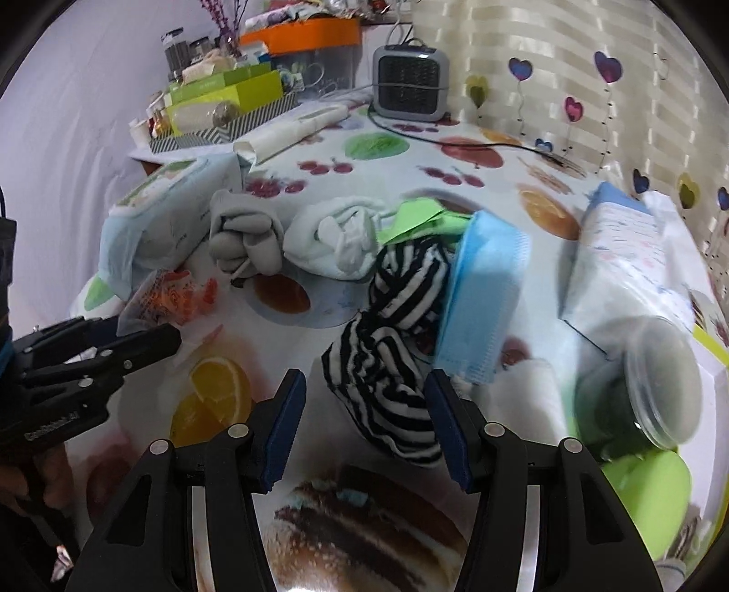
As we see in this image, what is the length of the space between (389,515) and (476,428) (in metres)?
0.066

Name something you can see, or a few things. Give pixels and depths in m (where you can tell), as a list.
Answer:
- green cloth (419, 216): 0.123 m
- green lid (646, 496)
- tissue pack (633, 254)
- blue mask pack (482, 296): 0.123 m
- lidded jar (646, 387)

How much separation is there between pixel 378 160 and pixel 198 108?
381 millimetres

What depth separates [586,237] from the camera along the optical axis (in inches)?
5.77

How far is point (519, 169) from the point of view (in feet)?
0.914

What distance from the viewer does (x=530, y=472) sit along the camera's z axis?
0.061 metres

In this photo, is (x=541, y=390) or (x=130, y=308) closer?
(x=541, y=390)

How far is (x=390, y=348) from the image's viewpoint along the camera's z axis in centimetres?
12.8

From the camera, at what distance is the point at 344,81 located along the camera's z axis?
0.550 m

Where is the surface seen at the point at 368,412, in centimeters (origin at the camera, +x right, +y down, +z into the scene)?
(0.2, 4.5, 11.1)

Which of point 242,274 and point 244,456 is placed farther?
point 242,274

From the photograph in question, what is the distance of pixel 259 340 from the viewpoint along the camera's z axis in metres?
0.159

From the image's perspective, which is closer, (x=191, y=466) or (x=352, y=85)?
(x=191, y=466)

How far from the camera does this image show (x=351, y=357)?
0.120 m

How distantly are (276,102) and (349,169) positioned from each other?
37.2 cm

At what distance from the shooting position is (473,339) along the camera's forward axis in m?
0.123

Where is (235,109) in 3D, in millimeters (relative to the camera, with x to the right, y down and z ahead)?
(-233, -359, 383)

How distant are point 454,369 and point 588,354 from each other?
0.106m
